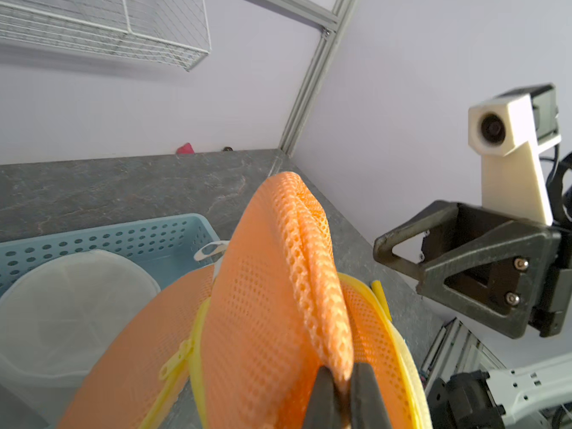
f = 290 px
(1) Camera-wise, the point at <563, 420> or the point at <26, 363>, which is closer?
Solution: point at <26, 363>
(2) Please compute the straight-line distance between the point at <522, 50> and the point at <563, 420>. In meters, please. Digits only.
Solution: 0.770
(3) Estimate, in the real 3D scene, the distance from the point at <26, 363> to the point at <566, 113>. In meters, please. Digits only.
Solution: 0.868
(4) From the camera's point of view, is the point at <566, 113> more than 0.8 m away? Write 1 for yes and 0 for no.
Solution: 0
(5) depth of the point at <186, 110>
In meters, please. Digits only.
Solution: 0.707
(6) distance camera the point at <318, 157>
In meters, please. Digits only.
Solution: 0.906
(7) Which of these is closer to the viewer: the point at <343, 216> or the point at <522, 50>?
Solution: point at <522, 50>
(8) Judging from the image, how far is the point at <318, 157> from the point at <343, 216>? In meters, please. Digits only.
Solution: 0.195
